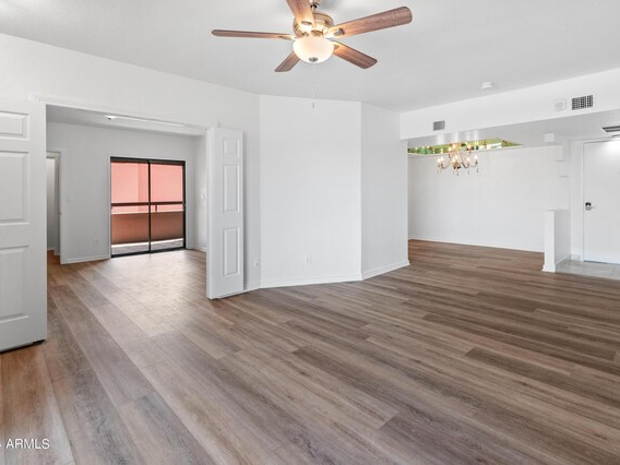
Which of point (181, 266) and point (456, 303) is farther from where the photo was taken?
point (181, 266)

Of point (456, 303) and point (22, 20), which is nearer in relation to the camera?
point (22, 20)

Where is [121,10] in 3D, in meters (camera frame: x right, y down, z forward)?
(-1.49, -1.77, 2.77)

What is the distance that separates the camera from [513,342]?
3.08 meters

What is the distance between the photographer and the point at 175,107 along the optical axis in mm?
4153

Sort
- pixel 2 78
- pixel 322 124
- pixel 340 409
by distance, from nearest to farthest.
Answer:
pixel 340 409 → pixel 2 78 → pixel 322 124

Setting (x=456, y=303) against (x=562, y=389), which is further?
(x=456, y=303)

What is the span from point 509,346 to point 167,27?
13.5 ft

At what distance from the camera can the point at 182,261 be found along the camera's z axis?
7.24 meters

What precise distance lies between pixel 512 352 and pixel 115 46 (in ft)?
15.3

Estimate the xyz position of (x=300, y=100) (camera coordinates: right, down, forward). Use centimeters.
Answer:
(-13, -194, 504)

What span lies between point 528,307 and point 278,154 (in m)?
3.84

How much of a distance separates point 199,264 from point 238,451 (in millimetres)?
5436

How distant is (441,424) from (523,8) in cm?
312

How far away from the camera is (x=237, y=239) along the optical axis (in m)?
4.71

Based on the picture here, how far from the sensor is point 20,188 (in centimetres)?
313

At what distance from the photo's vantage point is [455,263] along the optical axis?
6697 mm

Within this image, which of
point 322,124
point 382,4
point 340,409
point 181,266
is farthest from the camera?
point 181,266

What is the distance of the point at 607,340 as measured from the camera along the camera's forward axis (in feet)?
10.1

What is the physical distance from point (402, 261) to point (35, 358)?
527 cm

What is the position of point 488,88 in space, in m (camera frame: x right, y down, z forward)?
(2.45, -1.96, 4.59)

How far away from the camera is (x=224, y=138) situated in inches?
177

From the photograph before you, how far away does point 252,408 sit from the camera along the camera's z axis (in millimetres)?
2164
